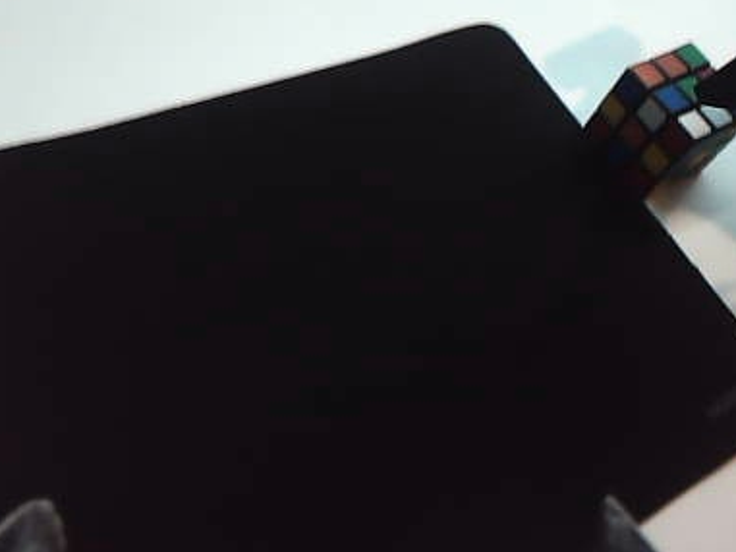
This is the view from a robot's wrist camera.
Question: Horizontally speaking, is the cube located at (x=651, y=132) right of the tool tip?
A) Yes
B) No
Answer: A)

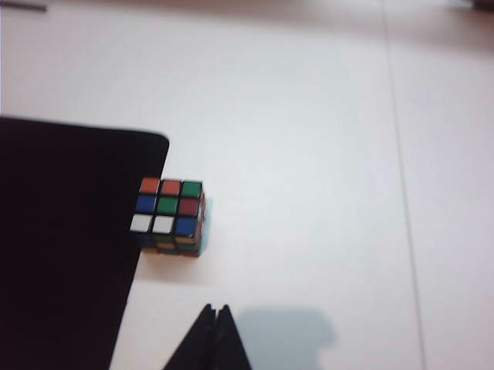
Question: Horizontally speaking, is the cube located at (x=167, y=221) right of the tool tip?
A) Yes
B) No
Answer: B)

